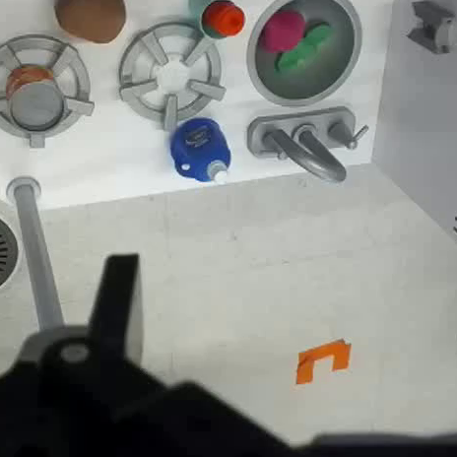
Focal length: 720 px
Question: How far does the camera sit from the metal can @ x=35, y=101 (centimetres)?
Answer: Roughly 82.6 cm.

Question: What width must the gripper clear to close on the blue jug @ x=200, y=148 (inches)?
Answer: My estimate is 3.0 in.

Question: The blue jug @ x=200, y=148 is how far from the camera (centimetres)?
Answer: The blue jug @ x=200, y=148 sits about 95.9 cm away.

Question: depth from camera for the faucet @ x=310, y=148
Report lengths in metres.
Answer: 0.994 m or so.

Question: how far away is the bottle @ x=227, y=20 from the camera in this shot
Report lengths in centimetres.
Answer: About 87.1 cm.

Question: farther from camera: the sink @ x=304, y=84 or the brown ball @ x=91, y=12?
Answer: The sink is further.

